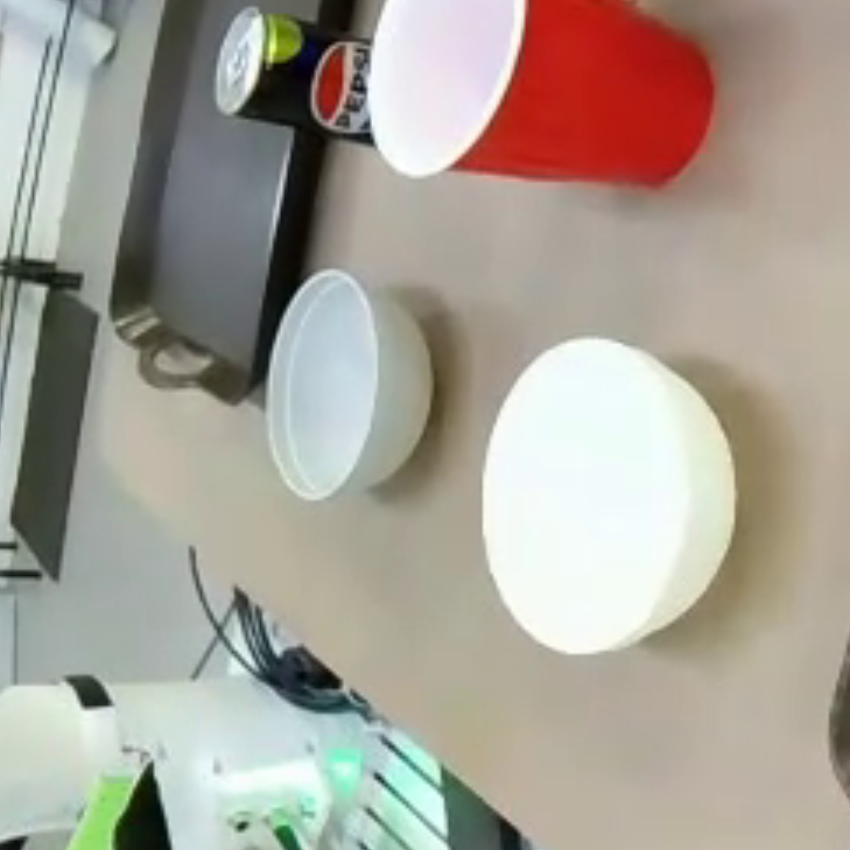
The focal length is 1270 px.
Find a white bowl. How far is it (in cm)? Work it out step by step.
Position in the image: (610, 491)
Opposite edges: (608, 341), (608, 648)
Apparent span = 648 - 341 = 307 px
Physical span ≈ 10.7 cm
Depth = focal length · physical span / apparent span = 1270 · 10.7 / 307 = 44.3 cm
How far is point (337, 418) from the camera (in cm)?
64.0
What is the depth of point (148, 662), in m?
3.309
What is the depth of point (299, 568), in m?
0.721
